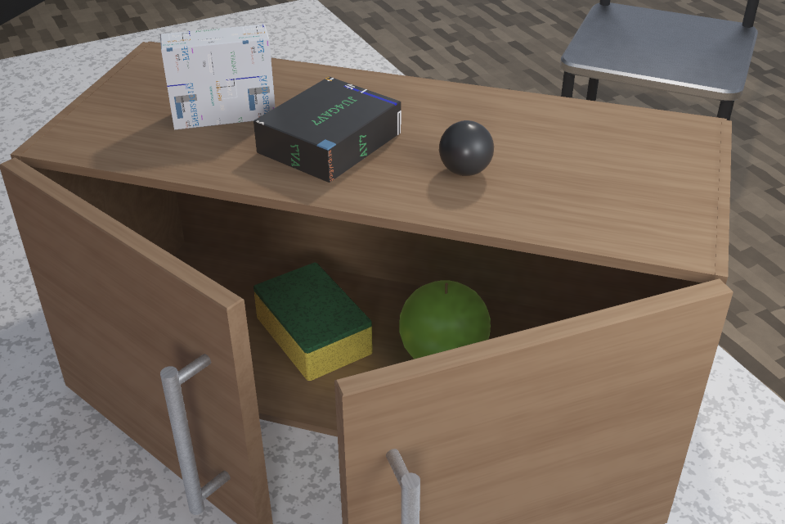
<question>I want to know how far the sponge near column 313, row 320 is from the camera.
A. 0.844 m
B. 0.602 m</question>
<answer>A.</answer>
<question>I want to know how far the box near column 328, row 128 is from the camera.
A. 0.685 m
B. 0.335 m
C. 0.164 m</question>
<answer>A.</answer>
<question>I want to know how far the ball near column 466, row 148 is from the camera.
A. 0.660 m
B. 1.000 m</question>
<answer>A.</answer>
<question>I want to know how far the spot at pixel column 743, row 287 is from the camera.
A. 2.347 m
B. 1.181 m
C. 4.664 m
D. 9.267 m</question>
<answer>A.</answer>
<question>I want to know how far the spot at pixel column 307, row 27 is from the camera.
A. 0.308 m
B. 3.172 m
C. 0.671 m
D. 1.458 m</question>
<answer>D.</answer>
